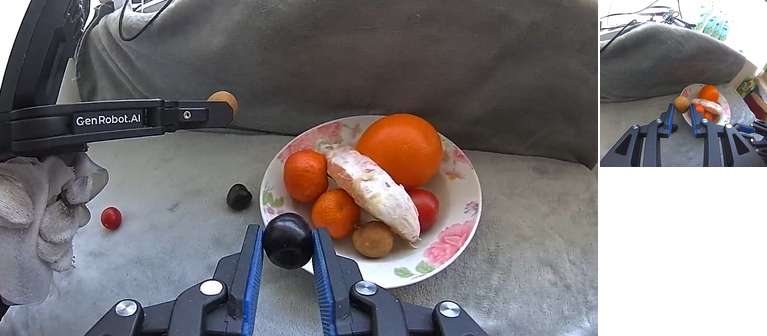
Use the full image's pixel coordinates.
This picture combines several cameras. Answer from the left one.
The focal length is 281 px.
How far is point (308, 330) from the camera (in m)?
0.161
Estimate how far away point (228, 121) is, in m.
0.190
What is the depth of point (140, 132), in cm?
11.6
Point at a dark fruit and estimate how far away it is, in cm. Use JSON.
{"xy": [238, 197], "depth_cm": 24.8}
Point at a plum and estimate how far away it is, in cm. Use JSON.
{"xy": [287, 246], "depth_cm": 10.8}
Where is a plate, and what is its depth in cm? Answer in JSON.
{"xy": [455, 236], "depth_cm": 16.1}
